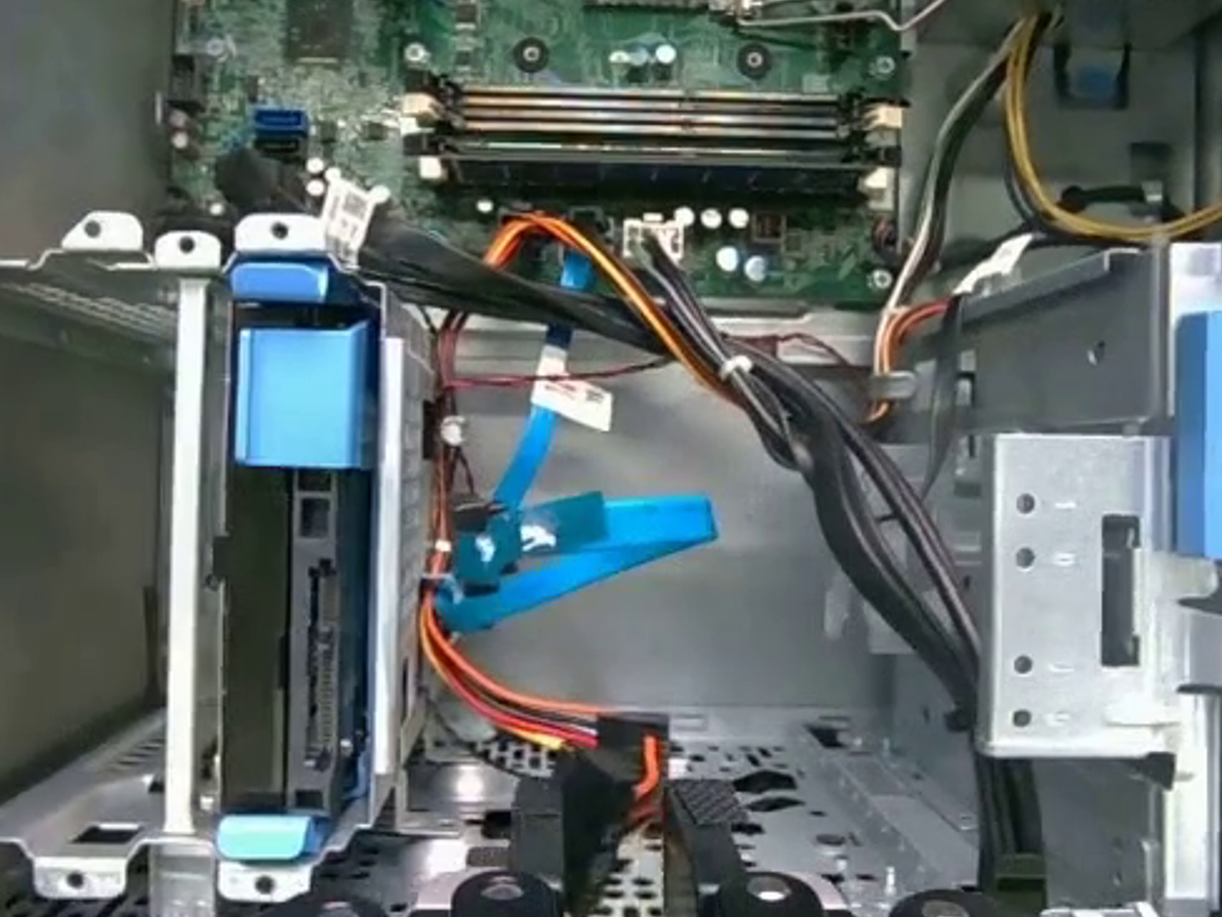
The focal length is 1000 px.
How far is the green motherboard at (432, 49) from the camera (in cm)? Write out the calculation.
Physical size ≈ 24.2 cm
Opposite edges: (179, 39), (902, 69)
Apparent size = √((902 − 179)² + (69 − 39)²) = 724 px
Distance from the camera = focal length × physical size / apparent size = 1000 × 24.2 / 724 = 33.4 cm
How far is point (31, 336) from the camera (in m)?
0.247
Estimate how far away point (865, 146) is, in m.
0.319
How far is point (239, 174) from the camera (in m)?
0.279
